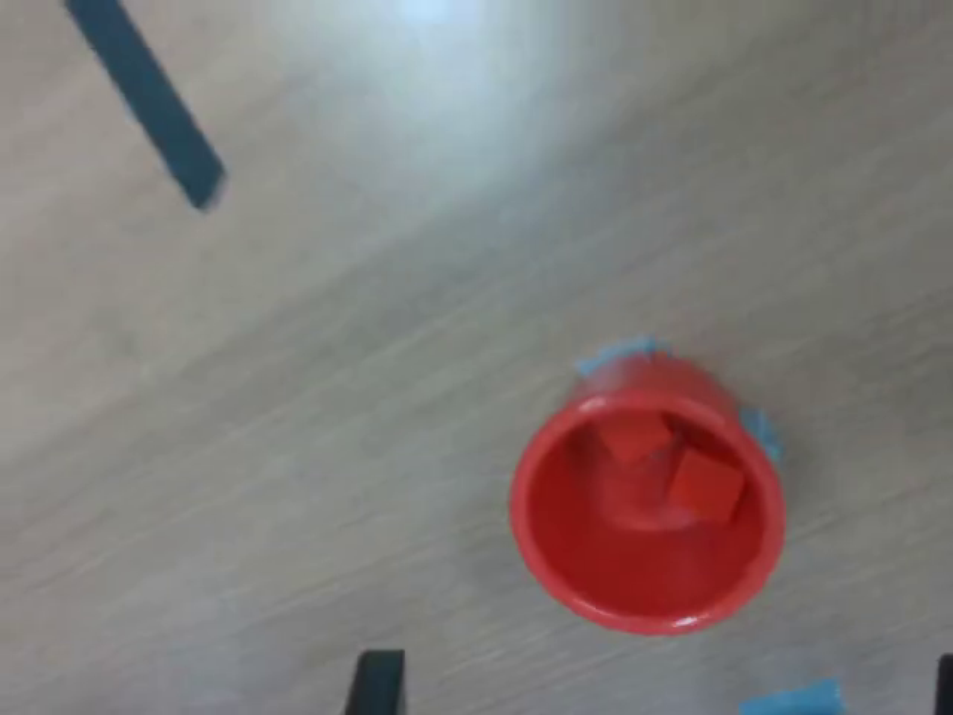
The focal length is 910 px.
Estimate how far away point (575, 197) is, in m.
0.365
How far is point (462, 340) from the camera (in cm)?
39.6
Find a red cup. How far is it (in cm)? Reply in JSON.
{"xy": [646, 502], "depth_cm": 39.7}
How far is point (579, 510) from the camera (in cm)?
39.1
